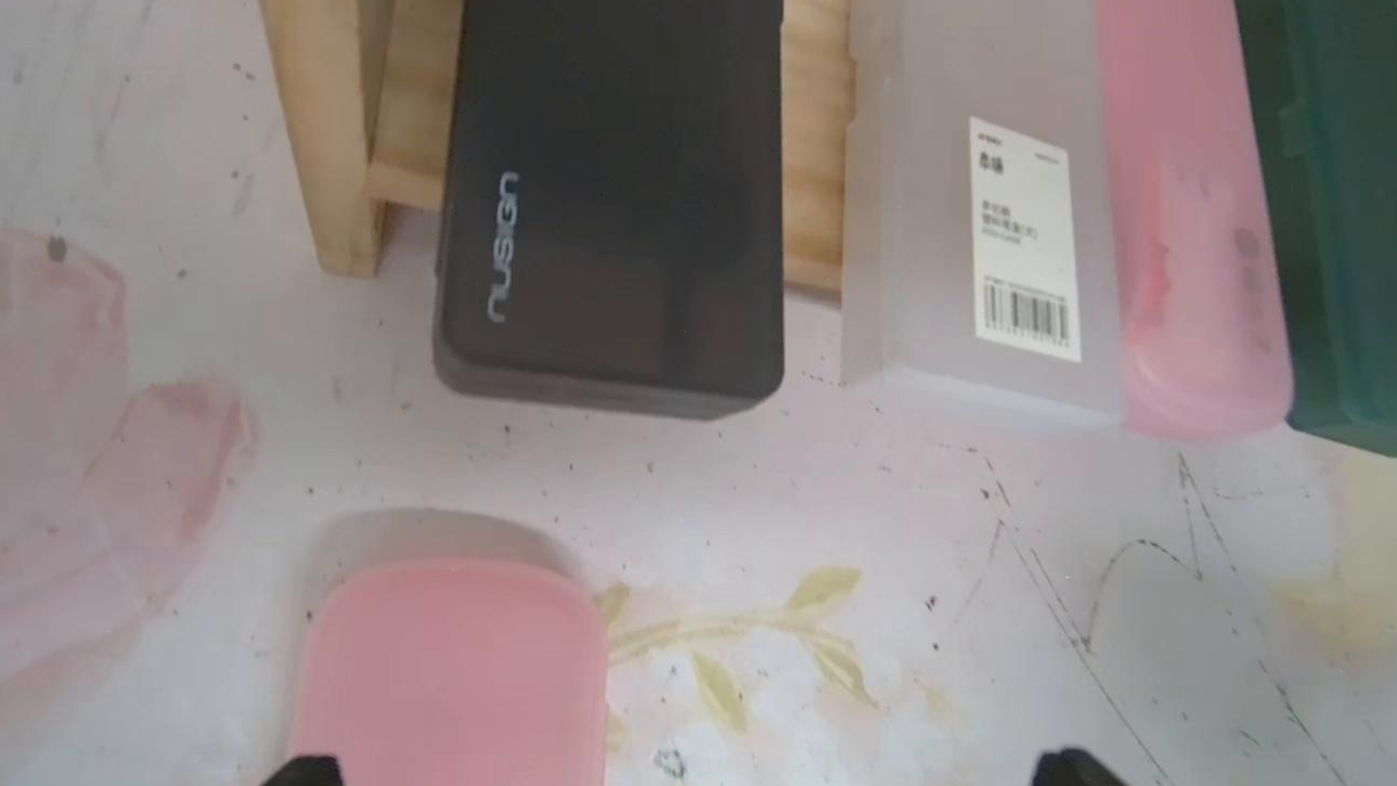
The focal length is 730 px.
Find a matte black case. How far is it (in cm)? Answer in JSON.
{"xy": [610, 211], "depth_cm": 14.3}
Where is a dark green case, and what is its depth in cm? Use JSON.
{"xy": [1391, 387], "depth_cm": 23.3}
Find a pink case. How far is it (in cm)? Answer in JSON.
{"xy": [1203, 329], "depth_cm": 21.0}
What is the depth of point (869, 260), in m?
0.178
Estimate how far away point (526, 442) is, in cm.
21.8
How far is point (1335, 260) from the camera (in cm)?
24.0
